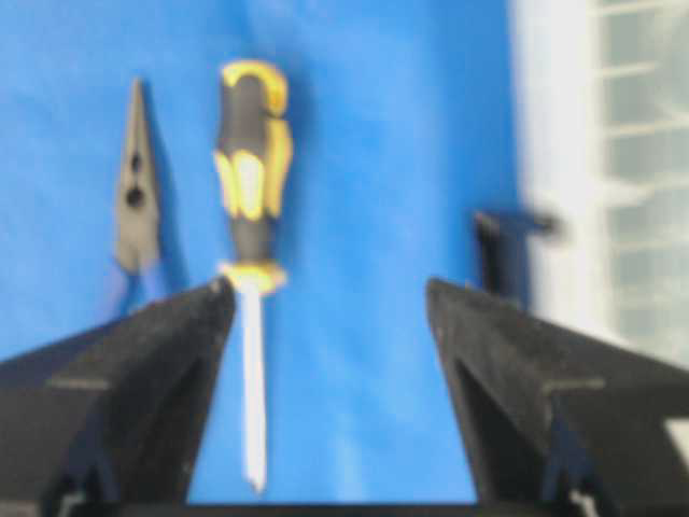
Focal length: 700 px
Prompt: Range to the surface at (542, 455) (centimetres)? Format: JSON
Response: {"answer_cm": 9.2}

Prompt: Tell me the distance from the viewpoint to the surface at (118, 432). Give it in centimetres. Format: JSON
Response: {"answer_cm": 9.3}

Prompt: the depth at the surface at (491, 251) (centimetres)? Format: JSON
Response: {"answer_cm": 26.9}

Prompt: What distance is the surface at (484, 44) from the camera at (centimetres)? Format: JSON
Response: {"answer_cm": 27.3}

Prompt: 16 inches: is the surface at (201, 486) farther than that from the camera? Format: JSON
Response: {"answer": false}

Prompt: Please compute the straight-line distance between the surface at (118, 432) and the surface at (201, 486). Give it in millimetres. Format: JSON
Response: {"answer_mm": 232}

